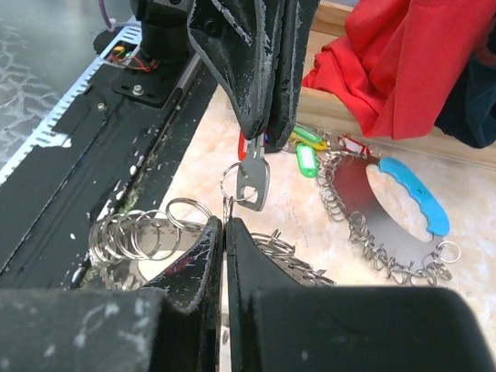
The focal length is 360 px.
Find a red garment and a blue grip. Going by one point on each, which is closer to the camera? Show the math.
Red garment: pixel (420, 17), depth: about 30.2 cm
Blue grip: pixel (439, 222), depth: about 41.3 cm
Depths: 30.2 < 41.3
Closer to the camera: red garment
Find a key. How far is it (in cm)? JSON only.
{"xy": [253, 168], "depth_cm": 14.0}
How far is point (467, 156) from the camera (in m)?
0.47
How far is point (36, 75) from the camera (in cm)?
45.2
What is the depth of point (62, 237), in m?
0.34
